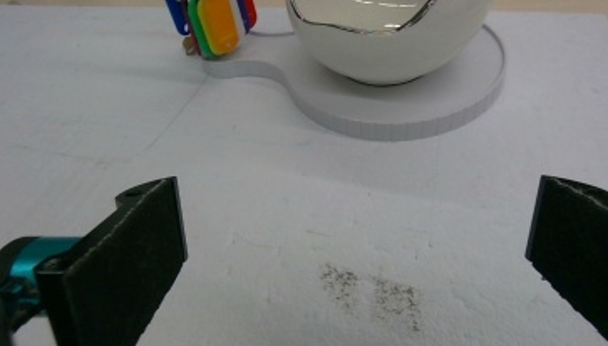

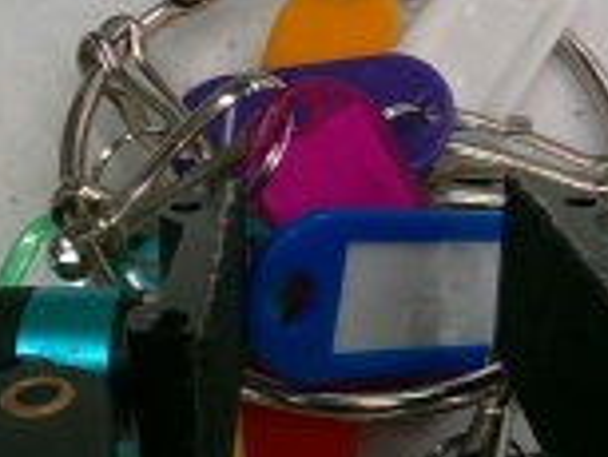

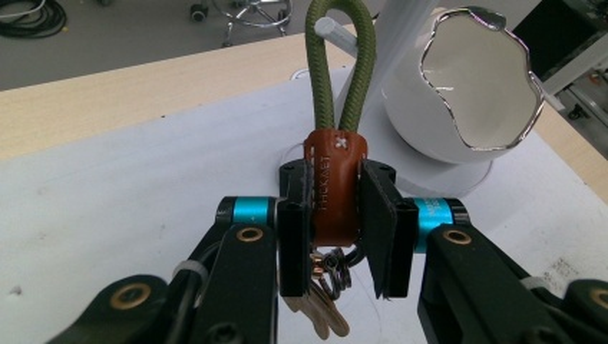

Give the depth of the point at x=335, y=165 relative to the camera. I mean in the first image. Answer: The depth is 23.5 cm.
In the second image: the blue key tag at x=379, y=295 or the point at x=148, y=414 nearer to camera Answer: Looks like the point at x=148, y=414.
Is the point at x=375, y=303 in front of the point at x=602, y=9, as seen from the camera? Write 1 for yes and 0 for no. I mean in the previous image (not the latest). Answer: 1
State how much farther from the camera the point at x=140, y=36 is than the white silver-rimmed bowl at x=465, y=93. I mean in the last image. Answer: 80.5 cm more distance.
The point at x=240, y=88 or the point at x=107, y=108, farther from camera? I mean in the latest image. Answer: That's the point at x=240, y=88.
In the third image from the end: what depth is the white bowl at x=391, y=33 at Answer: I'd say 19.8 cm.
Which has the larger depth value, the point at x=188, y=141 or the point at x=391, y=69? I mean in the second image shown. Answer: I'd go with the point at x=391, y=69.
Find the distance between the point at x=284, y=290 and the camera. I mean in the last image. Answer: Estimated at 8.2 cm.
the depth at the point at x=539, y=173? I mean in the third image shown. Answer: Approximately 35.4 cm.
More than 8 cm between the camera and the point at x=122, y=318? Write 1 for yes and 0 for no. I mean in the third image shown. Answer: 0
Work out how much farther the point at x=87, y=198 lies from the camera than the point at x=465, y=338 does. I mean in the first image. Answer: Approximately 9.3 cm.
